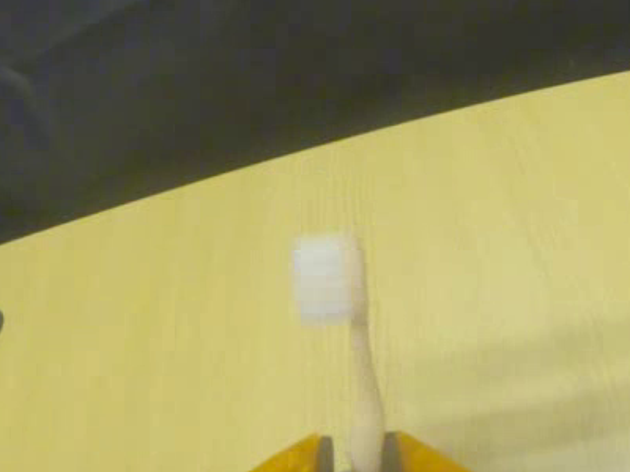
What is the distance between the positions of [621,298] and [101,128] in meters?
0.590

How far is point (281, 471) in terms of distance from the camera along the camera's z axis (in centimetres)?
12.3

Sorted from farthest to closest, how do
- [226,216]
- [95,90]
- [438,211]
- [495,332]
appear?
[95,90], [226,216], [438,211], [495,332]

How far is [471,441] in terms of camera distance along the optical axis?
0.772 feet

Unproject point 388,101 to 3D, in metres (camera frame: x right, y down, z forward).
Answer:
(0.078, -0.165, 0.536)

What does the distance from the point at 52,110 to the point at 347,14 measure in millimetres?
386

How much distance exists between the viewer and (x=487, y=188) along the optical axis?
35.5 centimetres

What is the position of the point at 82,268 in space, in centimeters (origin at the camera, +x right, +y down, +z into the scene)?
(-23.3, 3.4, 48.3)

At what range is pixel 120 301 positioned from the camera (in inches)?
16.67

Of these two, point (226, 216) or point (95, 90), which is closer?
point (226, 216)

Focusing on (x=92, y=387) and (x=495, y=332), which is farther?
(x=92, y=387)

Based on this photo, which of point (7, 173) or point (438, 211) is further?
point (7, 173)

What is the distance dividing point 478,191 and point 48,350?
39.6 centimetres

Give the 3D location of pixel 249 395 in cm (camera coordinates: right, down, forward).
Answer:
(-4.1, 11.2, 30.9)

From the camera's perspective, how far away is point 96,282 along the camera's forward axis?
457mm

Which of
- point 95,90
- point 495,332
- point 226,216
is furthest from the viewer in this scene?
point 95,90

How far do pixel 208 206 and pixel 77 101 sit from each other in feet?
0.883

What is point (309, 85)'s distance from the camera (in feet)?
1.748

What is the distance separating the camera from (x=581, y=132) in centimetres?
35.6

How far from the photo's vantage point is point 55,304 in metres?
0.460

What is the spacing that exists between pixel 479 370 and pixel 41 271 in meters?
0.469

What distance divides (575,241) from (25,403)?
17.85 inches

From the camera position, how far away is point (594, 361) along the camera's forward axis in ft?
0.775
